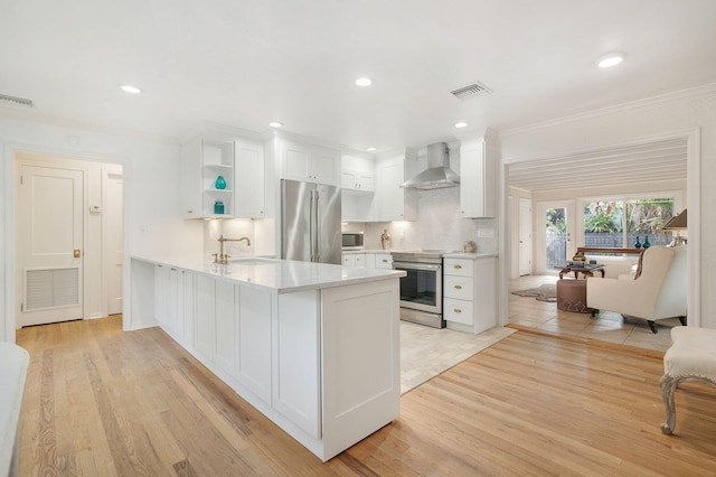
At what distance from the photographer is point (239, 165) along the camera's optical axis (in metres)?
4.16

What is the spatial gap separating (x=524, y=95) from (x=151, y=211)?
14.6ft

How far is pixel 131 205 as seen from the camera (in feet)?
13.4

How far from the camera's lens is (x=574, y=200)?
8930 mm

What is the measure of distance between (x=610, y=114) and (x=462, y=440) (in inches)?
136

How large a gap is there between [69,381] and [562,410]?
3.68 m

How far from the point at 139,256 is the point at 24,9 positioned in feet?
8.75

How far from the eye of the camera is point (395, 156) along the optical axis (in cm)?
517

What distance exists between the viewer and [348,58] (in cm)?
241

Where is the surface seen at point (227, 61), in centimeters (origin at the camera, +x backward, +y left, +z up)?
(-244, 96, 130)

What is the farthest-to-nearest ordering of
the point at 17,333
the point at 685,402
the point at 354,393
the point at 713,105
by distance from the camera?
the point at 17,333, the point at 713,105, the point at 685,402, the point at 354,393

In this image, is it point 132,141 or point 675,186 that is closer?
point 132,141

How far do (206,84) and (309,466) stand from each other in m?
2.89

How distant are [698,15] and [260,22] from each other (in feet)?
8.46

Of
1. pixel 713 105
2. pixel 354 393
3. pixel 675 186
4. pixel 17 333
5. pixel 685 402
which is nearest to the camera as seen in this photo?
pixel 354 393

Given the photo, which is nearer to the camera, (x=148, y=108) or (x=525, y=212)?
(x=148, y=108)

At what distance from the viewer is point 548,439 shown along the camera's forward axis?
189 cm

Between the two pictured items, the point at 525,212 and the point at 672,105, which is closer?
the point at 672,105

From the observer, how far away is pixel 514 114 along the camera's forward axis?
357 centimetres

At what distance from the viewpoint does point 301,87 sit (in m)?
2.89

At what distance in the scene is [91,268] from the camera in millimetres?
4574

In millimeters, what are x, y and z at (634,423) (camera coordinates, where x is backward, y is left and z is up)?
(-2047, -1703, -1138)

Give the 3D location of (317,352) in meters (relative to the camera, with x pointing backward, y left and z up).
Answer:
(-1.70, 0.21, -0.58)
